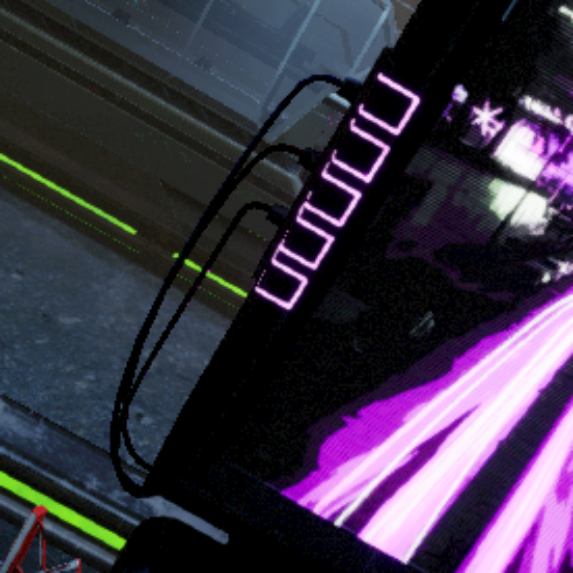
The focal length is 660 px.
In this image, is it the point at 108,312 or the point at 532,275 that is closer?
the point at 532,275

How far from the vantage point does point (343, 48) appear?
82.4 feet

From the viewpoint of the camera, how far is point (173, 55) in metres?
10.6

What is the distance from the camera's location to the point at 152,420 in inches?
349

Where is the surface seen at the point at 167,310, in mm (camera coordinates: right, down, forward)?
(-2055, 391, 11395)

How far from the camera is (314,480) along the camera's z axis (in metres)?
2.28

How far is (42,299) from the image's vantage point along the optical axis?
982 cm

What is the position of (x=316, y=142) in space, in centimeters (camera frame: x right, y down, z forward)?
(48, -234, 1062)

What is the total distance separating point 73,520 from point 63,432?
85 centimetres

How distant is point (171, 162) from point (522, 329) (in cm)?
975

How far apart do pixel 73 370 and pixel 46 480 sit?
8.89 feet

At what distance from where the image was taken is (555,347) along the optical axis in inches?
78.9

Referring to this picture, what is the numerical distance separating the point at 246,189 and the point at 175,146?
1381mm

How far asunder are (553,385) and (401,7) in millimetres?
26390

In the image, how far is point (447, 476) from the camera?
2.21 meters

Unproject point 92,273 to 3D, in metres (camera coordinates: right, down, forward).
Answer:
(-3.28, -0.24, 11.16)

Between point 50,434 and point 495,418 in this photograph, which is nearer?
point 495,418

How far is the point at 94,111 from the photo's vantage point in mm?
10930

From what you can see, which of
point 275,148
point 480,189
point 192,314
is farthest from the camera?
point 192,314

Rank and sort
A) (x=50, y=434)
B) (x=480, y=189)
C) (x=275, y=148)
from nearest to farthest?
(x=480, y=189)
(x=275, y=148)
(x=50, y=434)

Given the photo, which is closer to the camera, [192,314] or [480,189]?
[480,189]

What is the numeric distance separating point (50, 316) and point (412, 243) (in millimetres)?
8552

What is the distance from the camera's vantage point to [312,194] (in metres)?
1.93
